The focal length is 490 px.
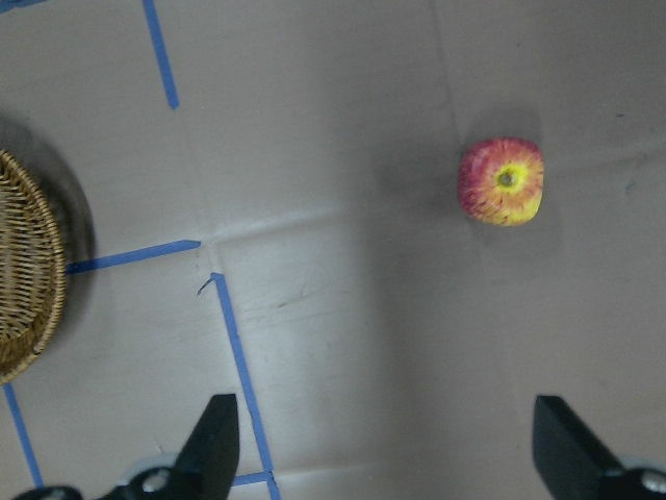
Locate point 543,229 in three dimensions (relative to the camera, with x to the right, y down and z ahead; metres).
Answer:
(0.176, -0.018, 0.424)

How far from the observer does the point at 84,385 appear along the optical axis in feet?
1.514

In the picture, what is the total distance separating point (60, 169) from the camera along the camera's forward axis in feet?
1.402

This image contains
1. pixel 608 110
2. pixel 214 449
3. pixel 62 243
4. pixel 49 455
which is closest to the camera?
pixel 214 449

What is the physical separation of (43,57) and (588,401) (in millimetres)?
574

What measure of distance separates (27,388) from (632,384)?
57.3cm

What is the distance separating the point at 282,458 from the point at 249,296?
0.160 metres

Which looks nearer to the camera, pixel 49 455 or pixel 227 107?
pixel 227 107

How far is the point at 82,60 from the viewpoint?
41.0cm

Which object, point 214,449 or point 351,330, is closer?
point 214,449

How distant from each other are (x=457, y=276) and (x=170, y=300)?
261 millimetres

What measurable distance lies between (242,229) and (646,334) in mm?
378

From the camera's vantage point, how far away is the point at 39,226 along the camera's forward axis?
0.433 metres

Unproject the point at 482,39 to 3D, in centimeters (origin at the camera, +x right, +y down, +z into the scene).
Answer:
(11.4, -17.1, 39.4)

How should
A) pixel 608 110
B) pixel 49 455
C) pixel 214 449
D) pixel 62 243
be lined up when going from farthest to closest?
1. pixel 49 455
2. pixel 62 243
3. pixel 608 110
4. pixel 214 449

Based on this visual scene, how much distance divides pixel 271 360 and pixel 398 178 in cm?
20.2

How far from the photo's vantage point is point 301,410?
0.455m

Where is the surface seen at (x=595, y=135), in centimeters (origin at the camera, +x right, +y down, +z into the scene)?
(21.3, -9.6, 40.8)

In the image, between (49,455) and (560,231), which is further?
(49,455)

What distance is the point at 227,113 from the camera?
0.413 m

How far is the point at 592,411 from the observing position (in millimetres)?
455

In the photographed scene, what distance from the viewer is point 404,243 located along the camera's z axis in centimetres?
42.8

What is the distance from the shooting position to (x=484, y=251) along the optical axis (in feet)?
1.406
